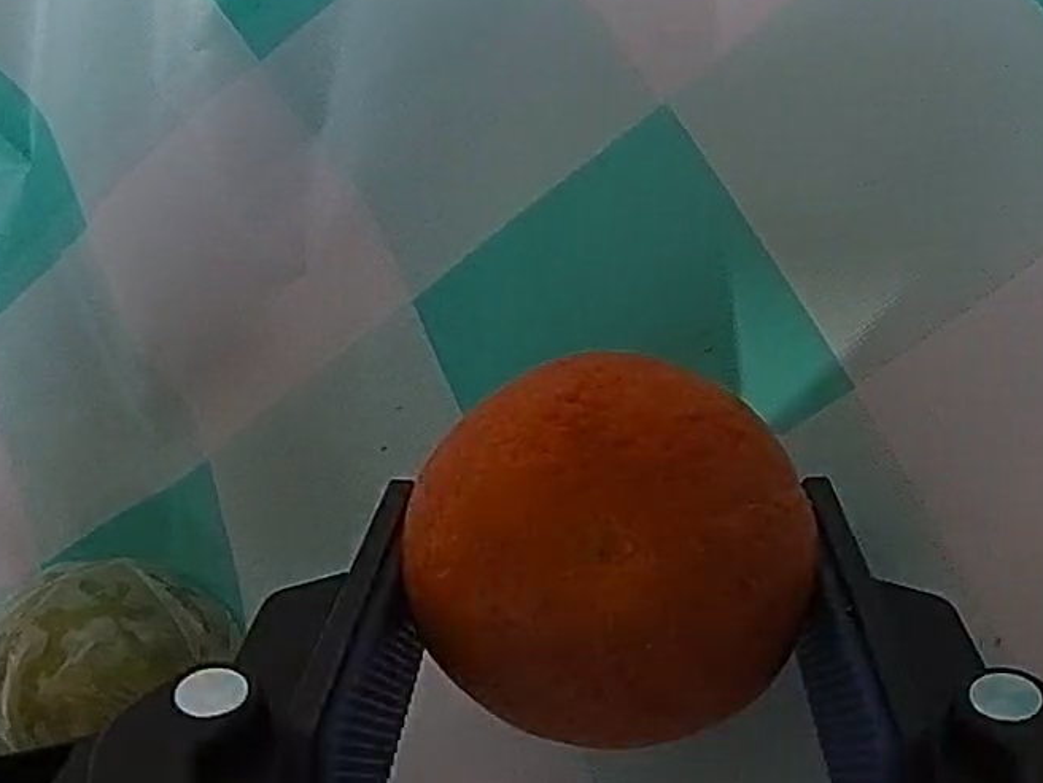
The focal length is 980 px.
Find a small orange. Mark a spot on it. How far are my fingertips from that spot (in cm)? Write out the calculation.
Where the fingertips would meet: pixel (617, 539), depth ≈ 12.9 cm
Small orange: pixel (606, 545), depth ≈ 9.0 cm
Ahead = object depth - fingertip depth = 9.0 - 12.9 = -3.9 cm
Right of the fingertips ≈ -0.1 cm
Down from the fingertips ≈ -1.0 cm
Distance = sqrt(ahead^2 + right^2 + down^2) = sqrt((-3.9)^2 + (-0.1)^2 + (-1.0)^2) = 4.0 cm
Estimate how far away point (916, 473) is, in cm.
12.4
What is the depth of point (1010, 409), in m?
0.122
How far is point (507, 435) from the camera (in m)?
0.099
